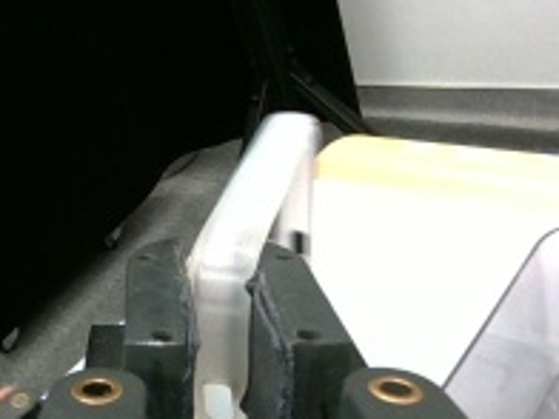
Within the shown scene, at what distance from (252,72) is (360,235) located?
1.13 meters

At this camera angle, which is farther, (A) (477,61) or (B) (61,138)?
(A) (477,61)

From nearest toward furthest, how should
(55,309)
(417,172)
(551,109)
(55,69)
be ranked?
(417,172), (55,69), (55,309), (551,109)

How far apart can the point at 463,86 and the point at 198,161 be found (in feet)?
2.39

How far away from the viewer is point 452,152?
576 millimetres

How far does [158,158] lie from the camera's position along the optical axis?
152.1 cm

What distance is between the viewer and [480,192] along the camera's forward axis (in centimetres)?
52.2

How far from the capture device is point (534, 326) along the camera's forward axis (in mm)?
316

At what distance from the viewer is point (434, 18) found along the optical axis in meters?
1.57

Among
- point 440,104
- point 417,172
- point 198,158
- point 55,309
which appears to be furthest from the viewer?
point 198,158

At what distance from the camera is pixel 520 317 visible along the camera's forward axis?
0.30m

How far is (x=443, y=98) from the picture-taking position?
5.538 feet

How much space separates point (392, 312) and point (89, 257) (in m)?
1.14

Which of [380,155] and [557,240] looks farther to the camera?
[380,155]

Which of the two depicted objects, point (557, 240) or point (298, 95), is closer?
point (557, 240)

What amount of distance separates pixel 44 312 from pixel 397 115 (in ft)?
3.46

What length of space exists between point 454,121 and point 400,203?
1.23m

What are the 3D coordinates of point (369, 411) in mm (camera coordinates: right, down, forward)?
(9, 22, 68)

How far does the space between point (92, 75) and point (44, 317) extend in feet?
1.93

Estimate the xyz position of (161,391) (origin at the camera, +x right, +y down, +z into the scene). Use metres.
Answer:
(-0.015, 0.023, 0.075)

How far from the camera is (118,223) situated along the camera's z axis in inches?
58.14

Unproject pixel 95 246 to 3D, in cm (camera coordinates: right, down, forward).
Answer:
(-44.1, 8.8, 143.3)

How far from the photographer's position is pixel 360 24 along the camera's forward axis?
66.19 inches
